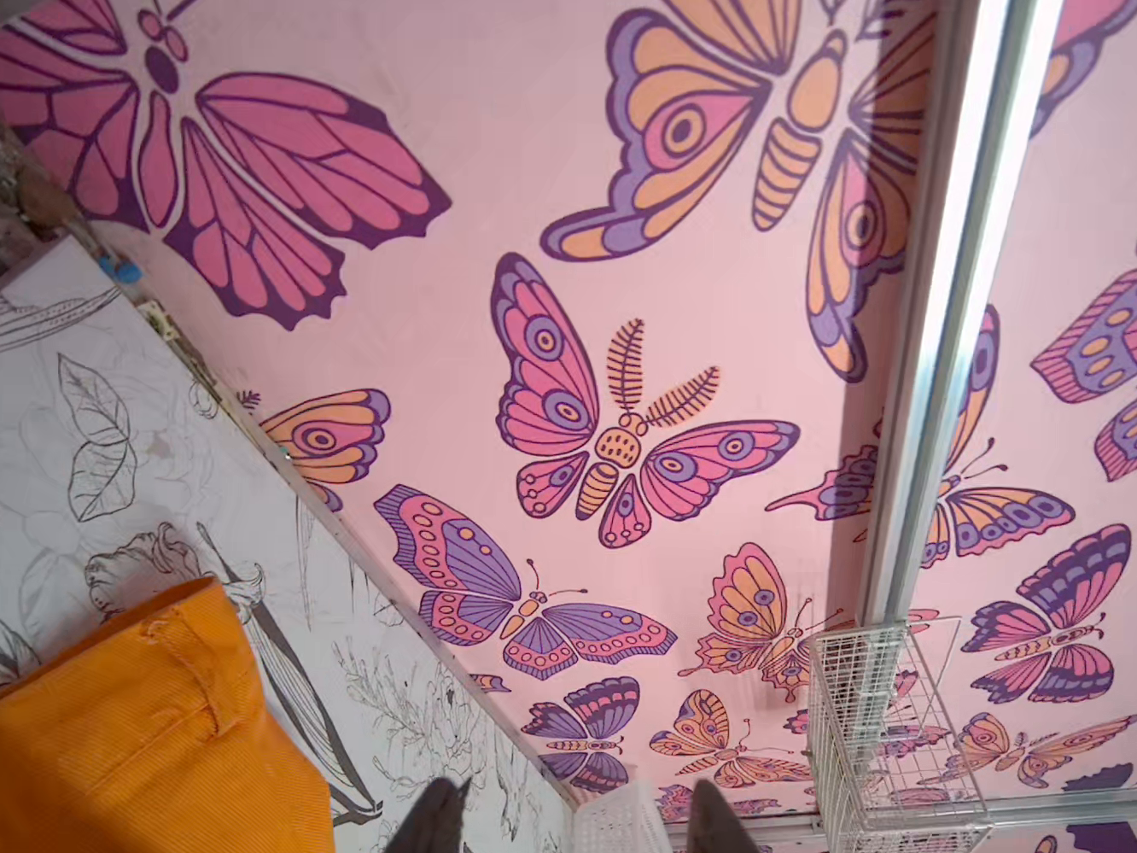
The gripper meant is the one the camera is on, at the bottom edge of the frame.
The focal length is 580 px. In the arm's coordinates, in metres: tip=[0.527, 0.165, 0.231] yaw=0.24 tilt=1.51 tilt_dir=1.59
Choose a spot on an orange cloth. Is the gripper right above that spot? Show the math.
Orange cloth: at (89, 850)
Where the gripper would land: left of the image
Error right in the image ≈ 0.064 m
Error up in the image ≈ 0.036 m
Image right, in the arm's axes = (cos(yaw), sin(yaw)) = (cos(0.24), sin(0.24)) = (0.971, 0.238)
Image up, in the arm's axes = (-sin(yaw), cos(yaw)) = (-0.238, 0.971)
Move = error right × image right + error up × image up = 0.064 × (0.971, 0.238) + 0.036 × (-0.238, 0.971) = (0.054, 0.050) m
New position = tip + move = (0.527, 0.165) + (0.054, 0.050) = (0.581, 0.215) m
Distance to move = √(0.054² + 0.050²) = 0.074 m
Lined up (within 0.02 m)? 0.074 ≥ 0.02, so no
